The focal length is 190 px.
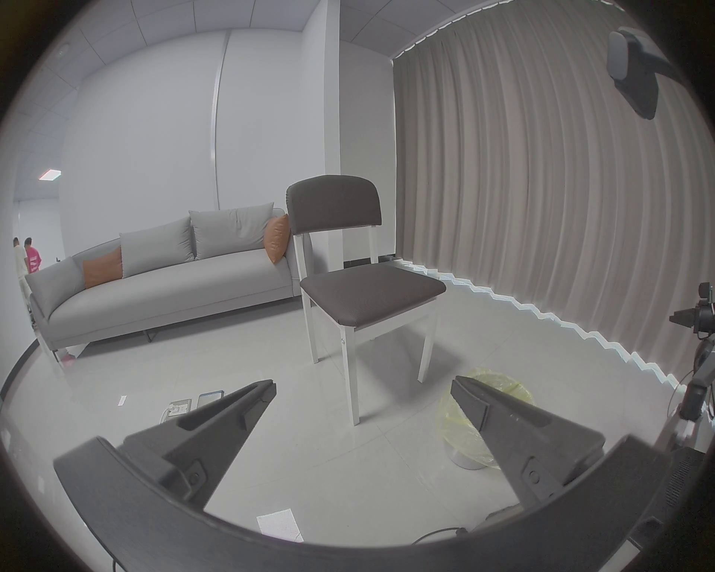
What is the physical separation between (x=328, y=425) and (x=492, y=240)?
1764mm

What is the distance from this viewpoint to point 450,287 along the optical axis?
5.583ft

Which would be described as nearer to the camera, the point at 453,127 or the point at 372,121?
the point at 453,127

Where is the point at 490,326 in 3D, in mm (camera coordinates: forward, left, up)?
(1071, -840, -252)

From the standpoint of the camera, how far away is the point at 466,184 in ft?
4.861

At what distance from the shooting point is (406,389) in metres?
0.715

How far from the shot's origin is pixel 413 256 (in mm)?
2282

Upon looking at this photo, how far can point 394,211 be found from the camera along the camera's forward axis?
2.390 metres

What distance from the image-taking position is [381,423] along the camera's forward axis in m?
0.579

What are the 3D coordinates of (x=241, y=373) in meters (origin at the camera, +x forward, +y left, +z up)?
(0.776, 0.553, -0.408)

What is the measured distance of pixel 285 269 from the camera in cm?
118.6

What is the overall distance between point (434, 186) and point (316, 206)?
1646mm

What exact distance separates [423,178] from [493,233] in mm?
994

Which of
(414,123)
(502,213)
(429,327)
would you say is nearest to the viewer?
(429,327)

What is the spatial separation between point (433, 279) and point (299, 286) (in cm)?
91.5

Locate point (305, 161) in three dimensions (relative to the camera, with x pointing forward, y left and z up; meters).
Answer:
(1.360, 0.436, 1.021)

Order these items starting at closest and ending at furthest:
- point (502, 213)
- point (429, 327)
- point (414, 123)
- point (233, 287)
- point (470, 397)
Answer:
point (470, 397)
point (429, 327)
point (233, 287)
point (502, 213)
point (414, 123)

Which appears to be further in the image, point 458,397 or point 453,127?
point 453,127

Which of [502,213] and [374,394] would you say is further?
[502,213]

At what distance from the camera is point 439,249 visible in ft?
6.391

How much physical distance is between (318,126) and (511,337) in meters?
1.876

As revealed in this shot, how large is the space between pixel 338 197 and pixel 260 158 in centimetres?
145.9

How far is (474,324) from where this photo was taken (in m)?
1.113
